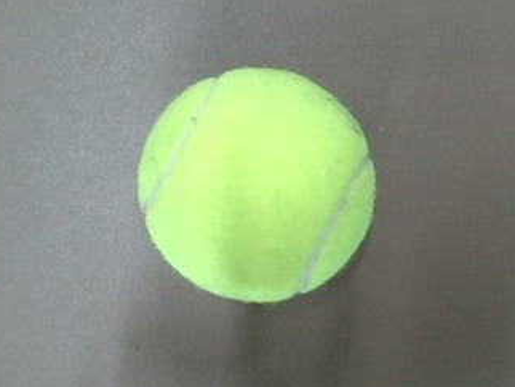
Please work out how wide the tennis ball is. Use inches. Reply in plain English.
Roughly 2.5 inches.

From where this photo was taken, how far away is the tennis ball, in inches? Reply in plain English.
Close to 6.1 inches.

